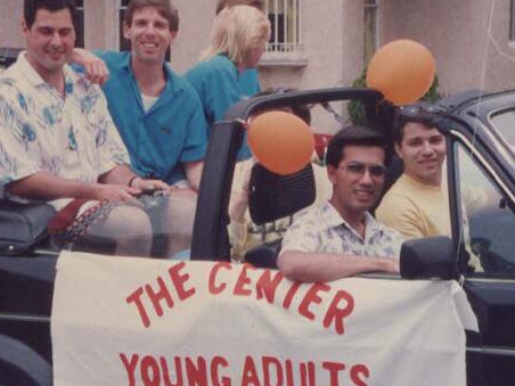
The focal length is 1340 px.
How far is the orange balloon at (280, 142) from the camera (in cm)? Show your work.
Opposite edges: (248, 142), (314, 142)
Real size ~ 22.4 cm
Size in pixels = 314 - 248 = 66 px
Distance = focal length * real size / size in pixels = 1340 * 22.4 / 66 = 454.8 cm
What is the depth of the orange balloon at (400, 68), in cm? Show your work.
Opposite edges: (365, 72), (436, 72)
Real size ~ 26.5 cm
Size in pixels = 436 - 365 = 71 px
Distance = focal length * real size / size in pixels = 1340 * 26.5 / 71 = 500.1 cm
